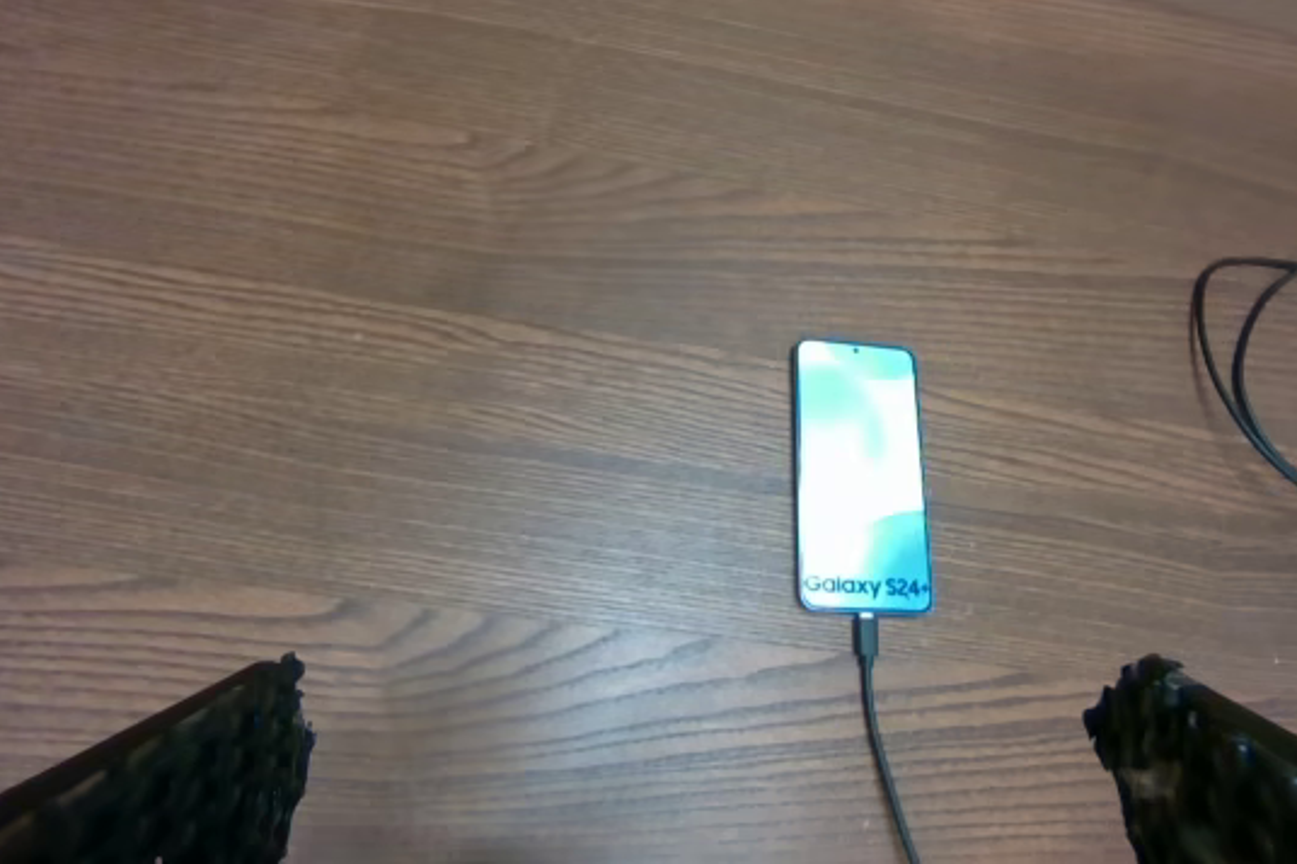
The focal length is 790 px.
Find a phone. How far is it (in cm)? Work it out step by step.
Pixel: (865, 565)
Edge pixels: (859, 346), (866, 612)
Span in pixels = sqrt((866 - 859)^2 + (612 - 346)^2) = 266 px
Physical span ≈ 15.6 cm
Distance from the camera = focal length * physical span / span in pixels = 790 * 15.6 / 266 = 46.3 cm
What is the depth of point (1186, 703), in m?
0.075
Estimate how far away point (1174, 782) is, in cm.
7.5
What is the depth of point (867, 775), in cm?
40.3
